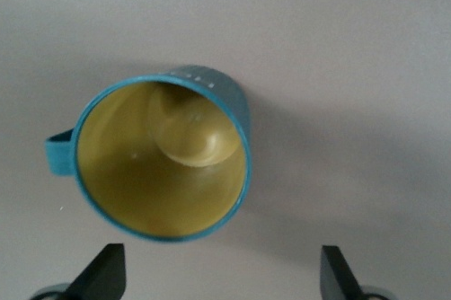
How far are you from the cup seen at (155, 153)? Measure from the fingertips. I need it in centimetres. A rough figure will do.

11cm

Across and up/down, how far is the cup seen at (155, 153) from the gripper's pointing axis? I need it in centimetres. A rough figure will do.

6cm to the left, 3cm up

